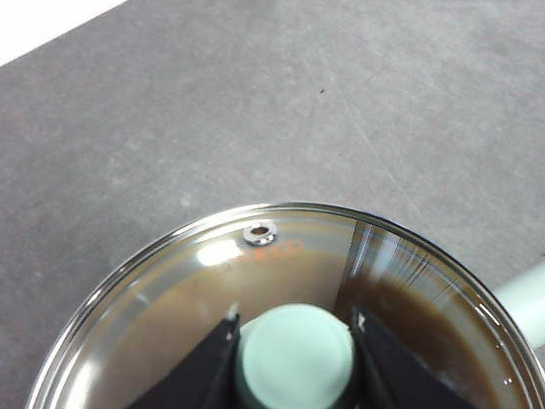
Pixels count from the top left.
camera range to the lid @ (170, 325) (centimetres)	15.5
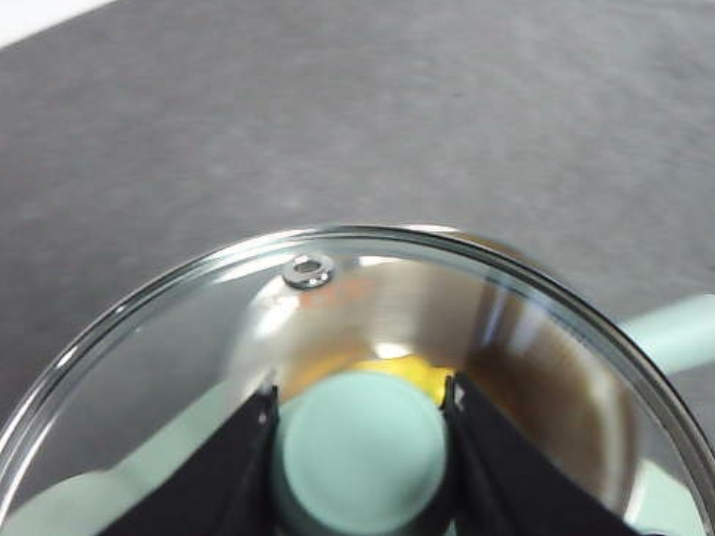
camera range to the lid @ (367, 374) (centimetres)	11.2
